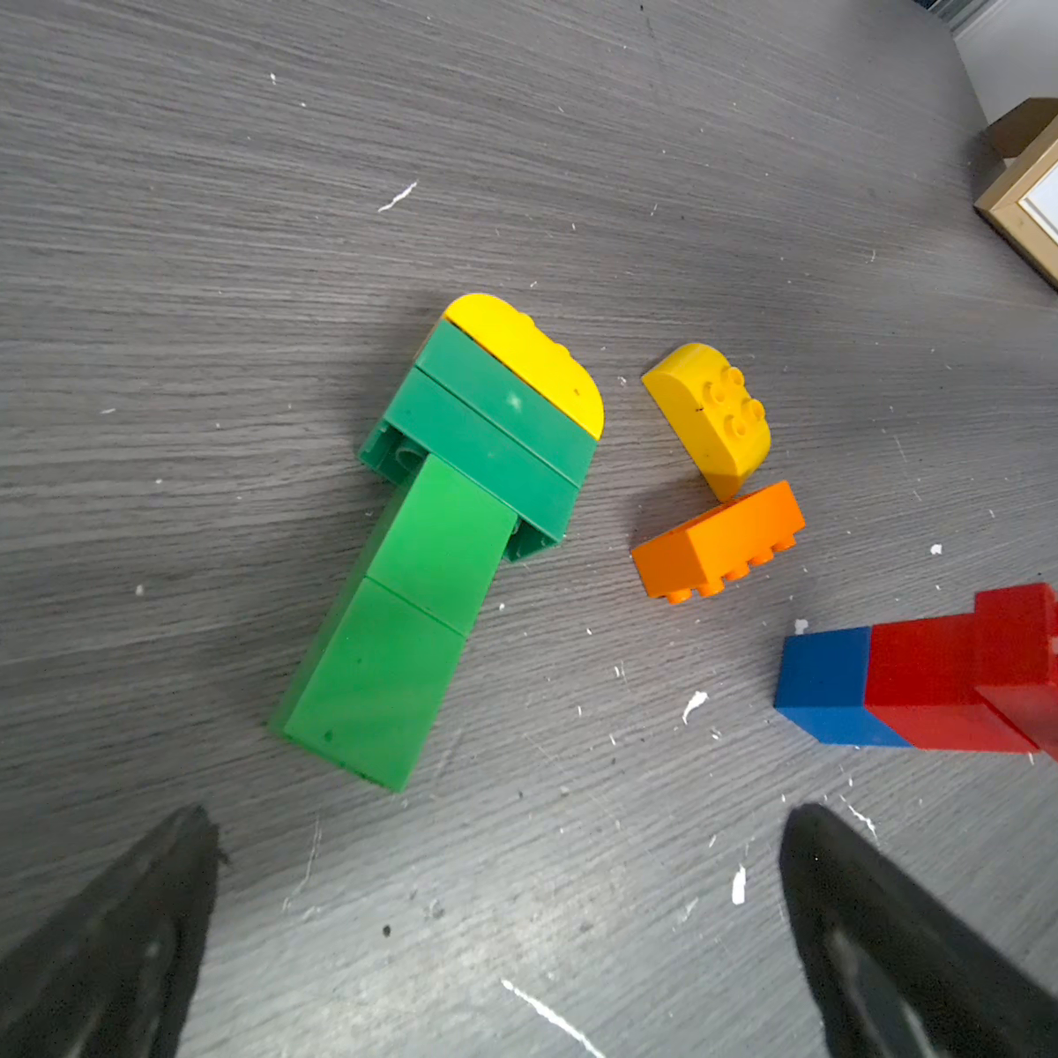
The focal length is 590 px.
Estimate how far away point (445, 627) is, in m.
0.151
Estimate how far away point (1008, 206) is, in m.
0.512
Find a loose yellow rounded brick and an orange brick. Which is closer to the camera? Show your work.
Loose yellow rounded brick: at (713, 415), depth ~ 24.3 cm
Orange brick: at (716, 539), depth ~ 20.7 cm
Depths: 20.7 < 24.3
Closer: orange brick
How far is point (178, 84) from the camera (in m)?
0.194
